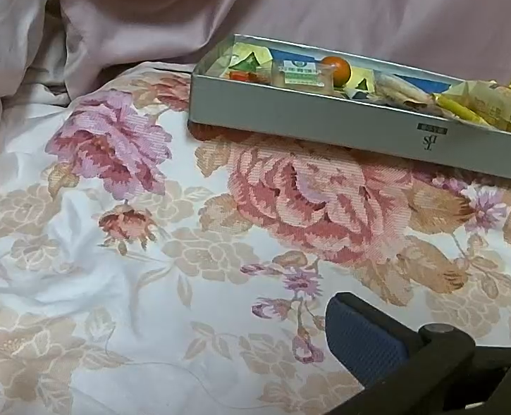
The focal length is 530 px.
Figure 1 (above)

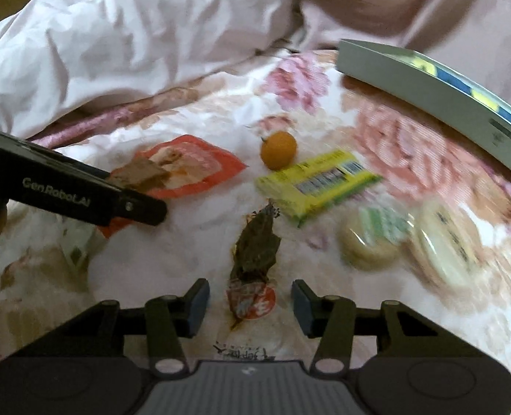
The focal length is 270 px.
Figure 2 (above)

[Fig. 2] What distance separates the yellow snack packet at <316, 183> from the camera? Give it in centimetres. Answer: 21.9cm.
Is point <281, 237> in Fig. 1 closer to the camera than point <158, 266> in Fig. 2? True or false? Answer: False.
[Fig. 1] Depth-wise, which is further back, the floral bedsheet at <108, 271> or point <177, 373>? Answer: The floral bedsheet at <108, 271>.
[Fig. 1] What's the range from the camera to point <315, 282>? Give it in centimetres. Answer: 36.0cm.
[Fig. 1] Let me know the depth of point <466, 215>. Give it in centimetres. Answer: 41.0cm.
